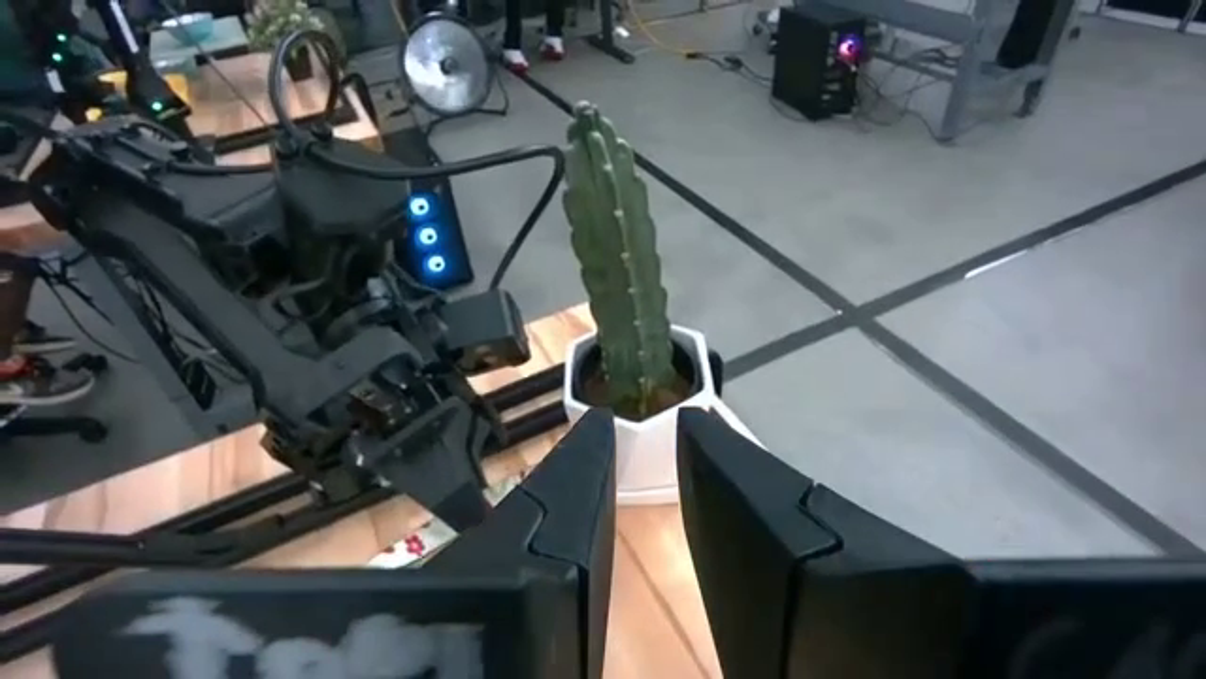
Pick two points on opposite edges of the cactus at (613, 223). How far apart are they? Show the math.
True size ≈ 26.0 cm
Opposite edges: (595, 106), (644, 417)
Apparent size = sqrt((644 - 595)^2 + (417 - 106)^2) = 315 px
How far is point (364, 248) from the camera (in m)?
0.335
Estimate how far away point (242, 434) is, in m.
0.713
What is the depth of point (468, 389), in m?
0.380
